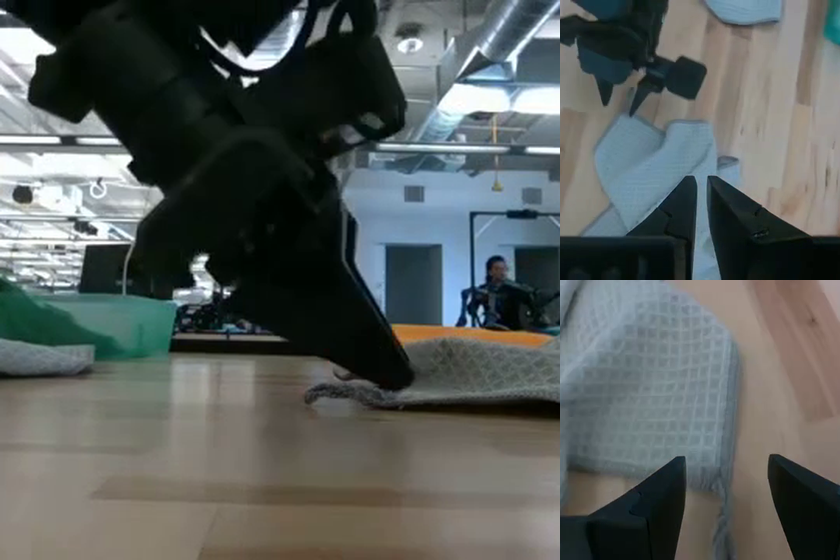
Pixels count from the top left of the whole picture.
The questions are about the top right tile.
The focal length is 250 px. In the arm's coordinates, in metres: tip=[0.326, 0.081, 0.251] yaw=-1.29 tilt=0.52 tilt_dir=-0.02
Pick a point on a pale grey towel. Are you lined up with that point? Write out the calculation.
Pale grey towel: at (653, 175)
Spot straight below the gripper: (654, 177)
Offset right in the picture: about -0.002 m
Offset up in the picture: about 0.003 m
Picture right, in the arm's axes = (cos(yaw), sin(yaw)) = (cos(-1.29), sin(-1.29)) = (0.277, -0.961)
Picture up, in the arm's axes = (-sin(yaw), cos(yaw)) = (0.961, 0.277)
Move = offset right * picture right + offset up * picture up = -0.002 * (0.277, -0.961) + 0.003 * (0.961, 0.277) = (0.002, 0.003) m
New position = tip + move = (0.326, 0.081) + (0.002, 0.003) = (0.328, 0.084) m
Length of the move = sqrt(0.002^2 + 0.003^2) = 0.004 m
Lined up (within 0.02 m)? 0.004 < 0.02, so yes
